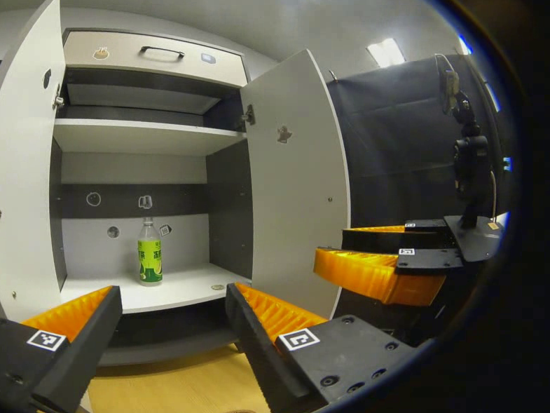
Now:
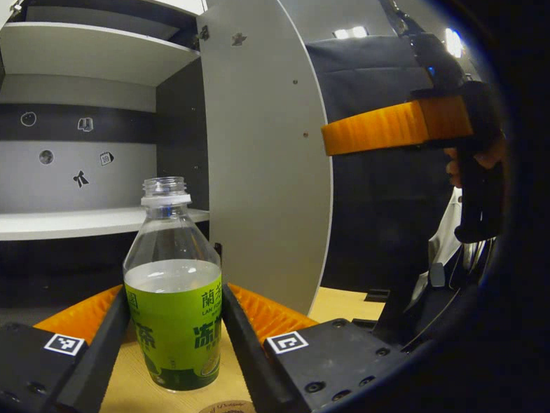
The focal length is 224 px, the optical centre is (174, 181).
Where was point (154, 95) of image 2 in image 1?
[204, 165]
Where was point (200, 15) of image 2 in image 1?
[243, 87]
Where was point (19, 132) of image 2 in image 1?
[87, 211]
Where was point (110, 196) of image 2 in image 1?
[170, 263]
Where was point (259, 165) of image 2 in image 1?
[293, 260]
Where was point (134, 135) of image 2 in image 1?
[188, 208]
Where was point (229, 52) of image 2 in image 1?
[275, 145]
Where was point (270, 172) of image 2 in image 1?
[300, 267]
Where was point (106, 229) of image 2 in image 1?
[173, 307]
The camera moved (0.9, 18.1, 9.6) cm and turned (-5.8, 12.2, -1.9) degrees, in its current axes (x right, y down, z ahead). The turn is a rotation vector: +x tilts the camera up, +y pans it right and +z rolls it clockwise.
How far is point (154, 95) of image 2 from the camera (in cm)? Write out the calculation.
Match in image 1: (204, 165)
Lens distortion: too large to triangulate
Estimated depth: about 70.4 cm
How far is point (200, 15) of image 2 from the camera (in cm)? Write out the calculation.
Match in image 1: (243, 87)
Lens distortion: too large to triangulate
Estimated depth: about 45.6 cm
